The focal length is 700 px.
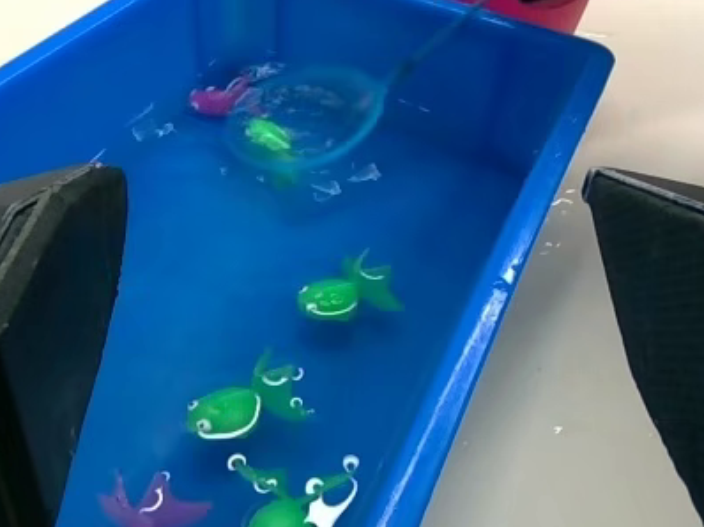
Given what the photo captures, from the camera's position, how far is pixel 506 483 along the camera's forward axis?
22.5 centimetres

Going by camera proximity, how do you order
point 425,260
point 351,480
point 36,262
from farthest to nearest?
point 425,260
point 351,480
point 36,262

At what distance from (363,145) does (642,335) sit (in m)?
0.242

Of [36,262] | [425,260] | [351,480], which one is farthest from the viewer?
[425,260]

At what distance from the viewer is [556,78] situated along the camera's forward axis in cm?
26.4

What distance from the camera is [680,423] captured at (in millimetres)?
79

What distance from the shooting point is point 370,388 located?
22.8 cm

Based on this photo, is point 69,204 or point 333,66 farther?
point 333,66

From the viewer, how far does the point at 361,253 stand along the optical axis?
10.75 inches

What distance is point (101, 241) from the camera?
0.083m

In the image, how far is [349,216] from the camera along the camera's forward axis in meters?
0.289

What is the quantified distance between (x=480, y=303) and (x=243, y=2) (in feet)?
0.673

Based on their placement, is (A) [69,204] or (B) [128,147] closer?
(A) [69,204]

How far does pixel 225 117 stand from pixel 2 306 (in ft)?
0.923

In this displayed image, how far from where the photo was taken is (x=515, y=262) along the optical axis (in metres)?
0.197

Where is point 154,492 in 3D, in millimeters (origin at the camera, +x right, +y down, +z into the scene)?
(-56, 65, 198)

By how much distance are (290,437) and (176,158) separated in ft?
0.505

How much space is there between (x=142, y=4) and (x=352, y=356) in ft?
0.552

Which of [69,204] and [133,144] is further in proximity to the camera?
[133,144]

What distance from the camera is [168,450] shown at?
0.208 m

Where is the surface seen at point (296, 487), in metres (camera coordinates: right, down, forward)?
(-0.017, 0.064, 0.204)

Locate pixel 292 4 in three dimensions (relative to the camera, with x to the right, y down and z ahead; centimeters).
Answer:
(-2.7, -11.8, 30.8)

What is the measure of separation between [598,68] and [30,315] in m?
0.230
